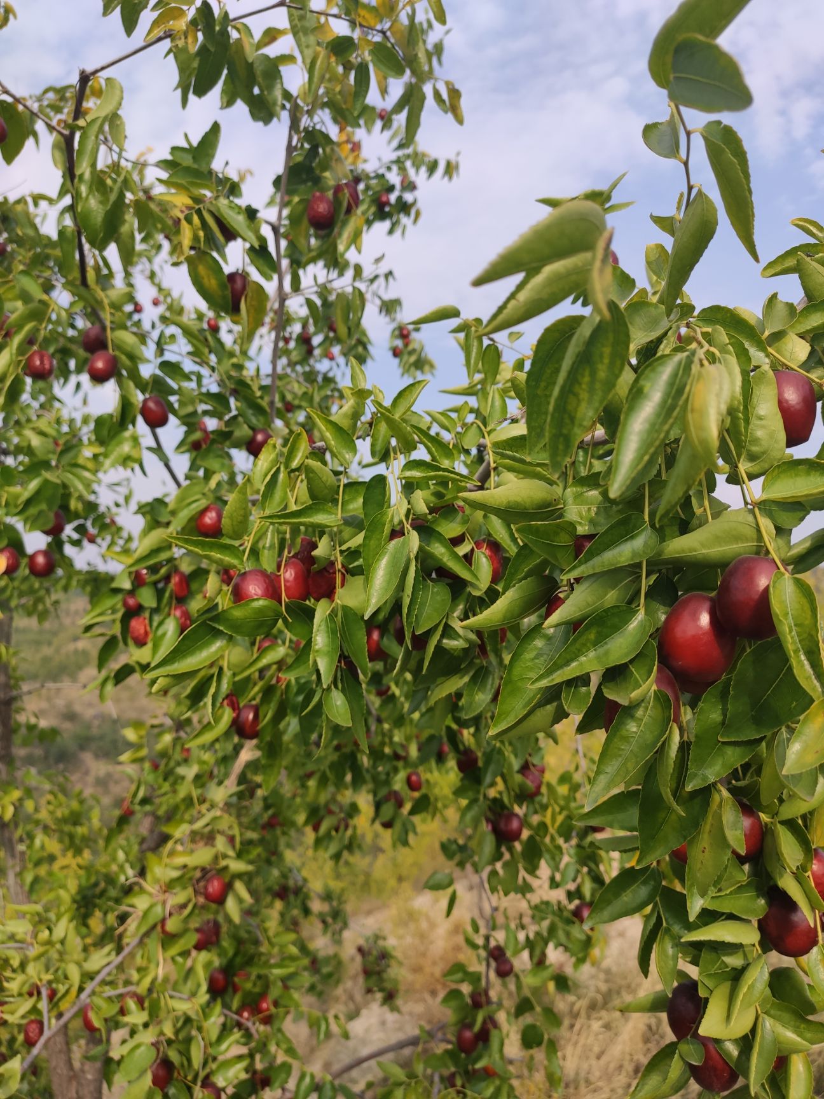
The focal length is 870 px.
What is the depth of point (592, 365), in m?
0.213
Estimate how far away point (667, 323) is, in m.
0.272
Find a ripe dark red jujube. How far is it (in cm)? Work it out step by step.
Pixel: (695, 640)
Opposite edges: (685, 596), (706, 682)
Size in pixels = sqrt((706 - 685)^2 + (682 - 596)^2) = 89 px
Actual size: about 2.6 cm
Distance = focal length * actual size / size in pixels = 870 * 2.6 / 89 = 25.4 cm
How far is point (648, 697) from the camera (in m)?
0.257
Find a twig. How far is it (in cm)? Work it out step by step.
Pixel: (280, 262)
Opposite edges: (271, 421), (295, 98)
Size in pixels = sqrt((295 - 271)^2 + (421 - 98)^2) = 324 px
Actual size: about 22.6 cm
Distance = focal length * actual size / size in pixels = 870 * 22.6 / 324 = 60.7 cm
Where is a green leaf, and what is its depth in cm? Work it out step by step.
Pixel: (585, 383)
Opposite edges: (549, 468), (618, 306)
Size in pixels = sqrt((618 - 549)^2 + (468 - 306)^2) = 176 px
Actual size: about 4.3 cm
Distance = focal length * actual size / size in pixels = 870 * 4.3 / 176 = 21.3 cm
